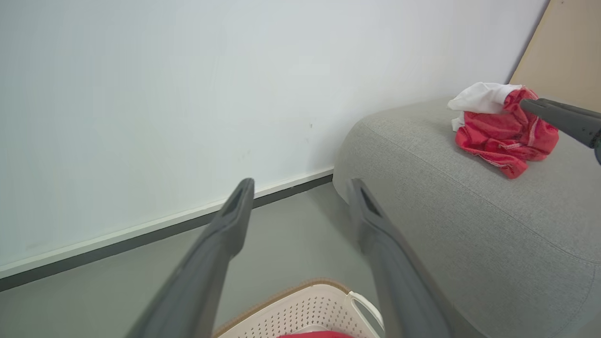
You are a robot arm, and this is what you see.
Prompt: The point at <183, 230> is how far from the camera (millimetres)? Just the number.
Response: 628

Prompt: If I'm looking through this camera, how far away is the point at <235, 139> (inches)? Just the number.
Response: 22.6

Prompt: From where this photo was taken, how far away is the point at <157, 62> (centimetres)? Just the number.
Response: 41.4

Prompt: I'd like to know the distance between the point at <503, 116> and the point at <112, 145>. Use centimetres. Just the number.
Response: 72.8

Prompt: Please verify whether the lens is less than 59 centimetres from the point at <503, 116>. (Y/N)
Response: Y.

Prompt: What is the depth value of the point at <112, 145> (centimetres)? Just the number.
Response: 44.1

